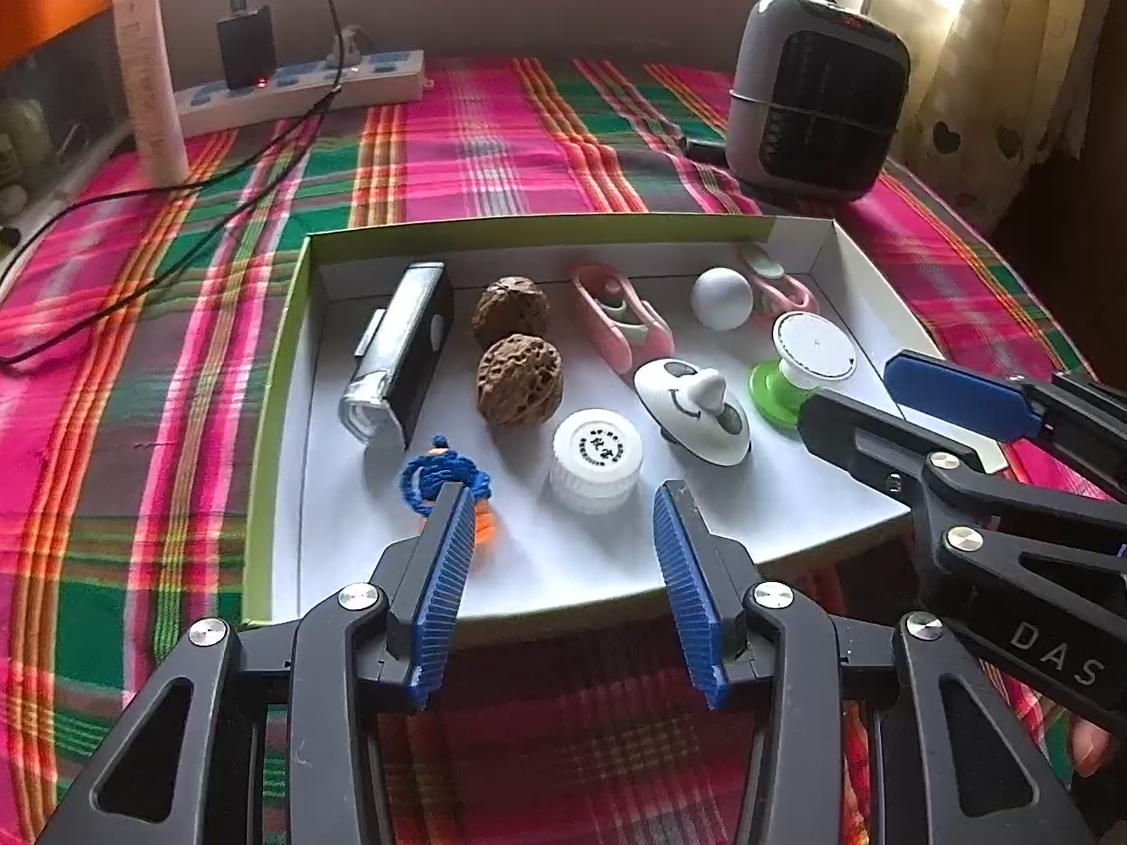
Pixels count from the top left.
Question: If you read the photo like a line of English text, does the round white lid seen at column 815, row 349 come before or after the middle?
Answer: after

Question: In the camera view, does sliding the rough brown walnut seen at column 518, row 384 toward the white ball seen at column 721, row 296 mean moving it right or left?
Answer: right

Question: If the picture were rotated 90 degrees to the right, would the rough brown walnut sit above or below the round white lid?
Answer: above

